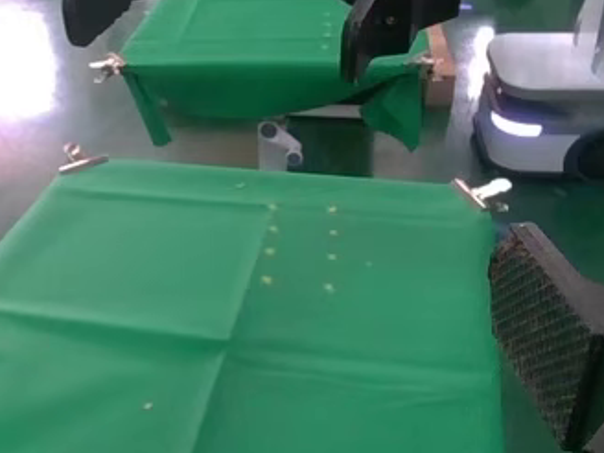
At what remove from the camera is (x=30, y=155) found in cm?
260.5

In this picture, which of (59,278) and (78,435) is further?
(59,278)

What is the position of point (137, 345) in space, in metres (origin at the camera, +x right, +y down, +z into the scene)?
(-0.175, 0.126, 0.834)

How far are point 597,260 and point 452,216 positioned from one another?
4.218 feet

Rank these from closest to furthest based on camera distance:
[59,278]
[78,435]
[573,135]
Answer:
[78,435] → [59,278] → [573,135]

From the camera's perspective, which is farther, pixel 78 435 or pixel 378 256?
pixel 378 256

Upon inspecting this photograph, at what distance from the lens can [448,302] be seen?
93.1cm

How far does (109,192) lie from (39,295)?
23.6cm

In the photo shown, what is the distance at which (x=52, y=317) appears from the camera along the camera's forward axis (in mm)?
855

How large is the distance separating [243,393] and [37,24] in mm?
3259

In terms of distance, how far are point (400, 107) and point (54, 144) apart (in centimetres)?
149.4

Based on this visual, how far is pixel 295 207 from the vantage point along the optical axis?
1.084 metres

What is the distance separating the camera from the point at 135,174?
112.4 cm

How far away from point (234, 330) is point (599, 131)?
186.7cm

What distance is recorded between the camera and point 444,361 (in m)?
0.849

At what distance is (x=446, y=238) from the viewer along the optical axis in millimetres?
1041

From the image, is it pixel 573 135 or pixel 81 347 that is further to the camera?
pixel 573 135

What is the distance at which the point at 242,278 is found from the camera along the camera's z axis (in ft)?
3.089

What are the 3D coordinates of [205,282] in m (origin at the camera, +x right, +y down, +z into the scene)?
(-0.115, 0.065, 0.932)

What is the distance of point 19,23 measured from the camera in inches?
141.87

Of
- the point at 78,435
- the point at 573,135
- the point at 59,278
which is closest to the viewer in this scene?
the point at 78,435

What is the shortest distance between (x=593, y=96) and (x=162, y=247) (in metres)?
1.728

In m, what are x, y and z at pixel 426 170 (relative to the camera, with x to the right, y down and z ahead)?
(0.368, -0.173, 2.528)
